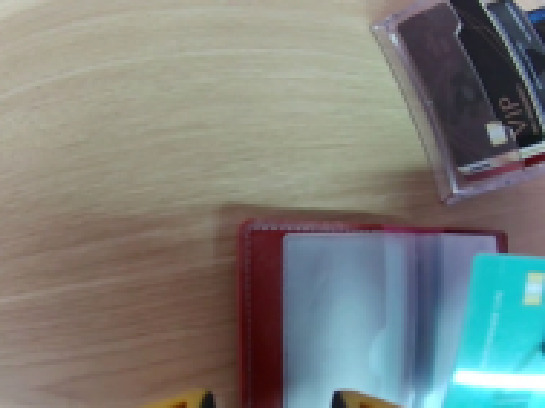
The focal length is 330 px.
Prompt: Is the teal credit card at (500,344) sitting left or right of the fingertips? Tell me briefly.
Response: I'd say right.

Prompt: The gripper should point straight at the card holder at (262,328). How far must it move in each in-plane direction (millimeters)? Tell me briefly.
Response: Jog 4 mm left and 6 mm up.

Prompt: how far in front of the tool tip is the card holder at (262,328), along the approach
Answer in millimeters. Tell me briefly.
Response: Estimated 29 mm.

